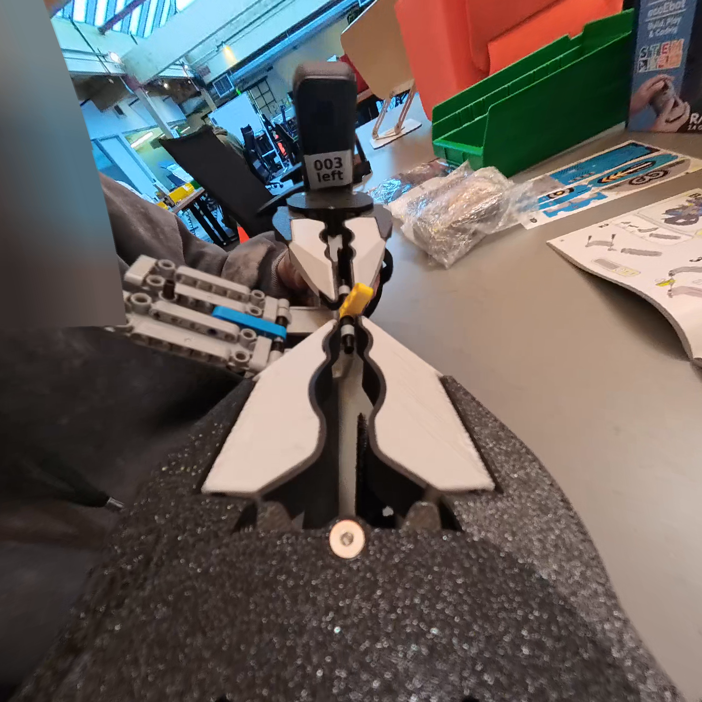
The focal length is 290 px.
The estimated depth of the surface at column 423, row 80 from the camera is 76.2 centimetres.
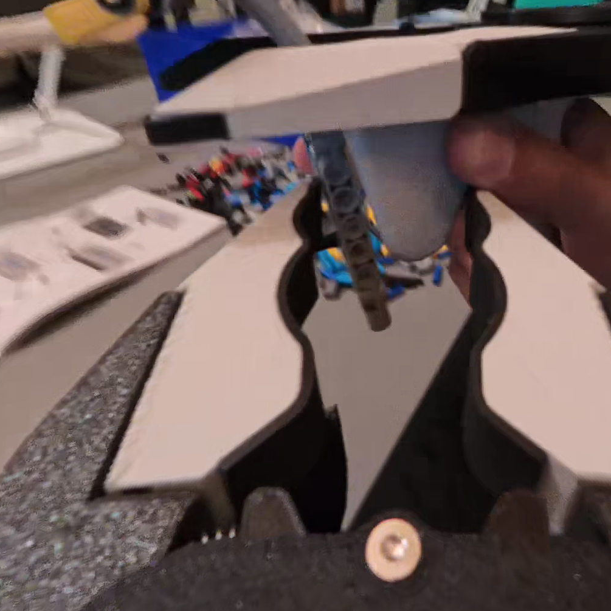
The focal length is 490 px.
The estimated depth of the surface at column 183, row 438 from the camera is 7.4 centimetres.
